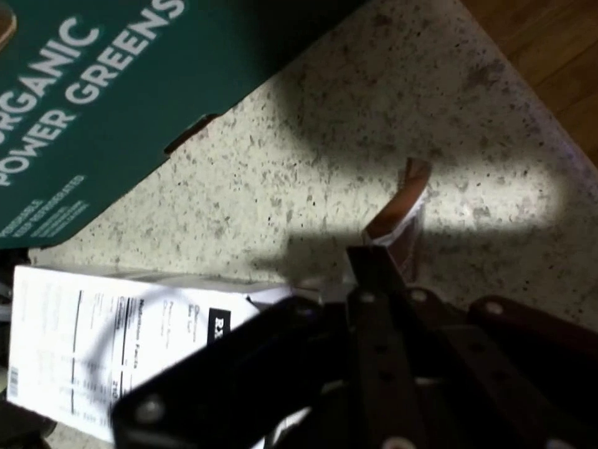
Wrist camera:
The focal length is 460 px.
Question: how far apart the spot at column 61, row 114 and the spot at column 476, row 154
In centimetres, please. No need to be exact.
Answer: 26

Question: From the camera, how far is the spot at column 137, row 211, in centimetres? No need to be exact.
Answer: 42

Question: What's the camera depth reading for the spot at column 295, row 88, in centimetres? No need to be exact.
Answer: 34

